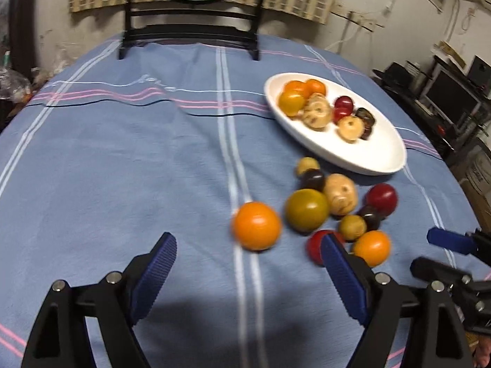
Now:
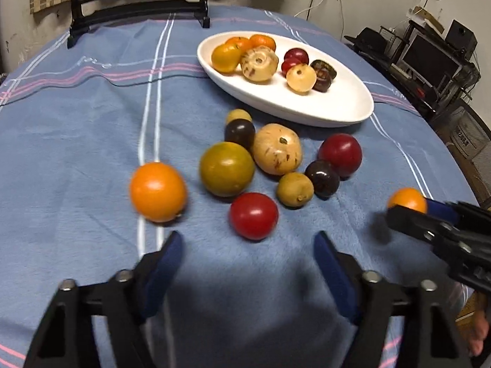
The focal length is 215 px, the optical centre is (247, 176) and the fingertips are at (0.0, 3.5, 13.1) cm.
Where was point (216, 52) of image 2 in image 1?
[283, 97]
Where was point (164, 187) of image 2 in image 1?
[266, 224]
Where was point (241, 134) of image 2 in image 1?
[316, 182]
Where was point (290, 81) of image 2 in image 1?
[341, 130]
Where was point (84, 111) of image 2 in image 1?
[159, 136]
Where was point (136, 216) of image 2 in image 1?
[232, 244]
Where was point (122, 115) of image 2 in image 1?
[207, 149]
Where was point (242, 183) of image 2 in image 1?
[320, 223]
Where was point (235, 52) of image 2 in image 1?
[299, 100]
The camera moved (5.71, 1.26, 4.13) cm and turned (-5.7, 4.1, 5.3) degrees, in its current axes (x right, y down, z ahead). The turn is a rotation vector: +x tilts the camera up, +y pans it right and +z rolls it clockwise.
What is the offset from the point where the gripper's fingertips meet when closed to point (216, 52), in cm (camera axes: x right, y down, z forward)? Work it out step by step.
Match in image 1: (283, 97)
Lens distortion: too large to triangulate
Estimated depth ≈ 23.0 cm
Right of the camera ≈ -3.8 cm
Down from the camera ≈ -15.2 cm
Offset = (right, down, depth) - fingertips = (-3.8, -15.2, 23.0) - (0.0, 3.5, 13.1) = (-3.8, -18.7, 9.9) cm
Between the fingers? no
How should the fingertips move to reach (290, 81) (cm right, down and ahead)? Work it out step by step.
Match in image 1: (341, 130)
Lens distortion: too large to triangulate
Estimated depth ≈ 25.4 cm
Right of the camera ≈ 5.5 cm
Down from the camera ≈ -12.2 cm
Offset = (right, down, depth) - fingertips = (5.5, -12.2, 25.4) - (0.0, 3.5, 13.1) = (5.5, -15.7, 12.3) cm
Between the fingers? no
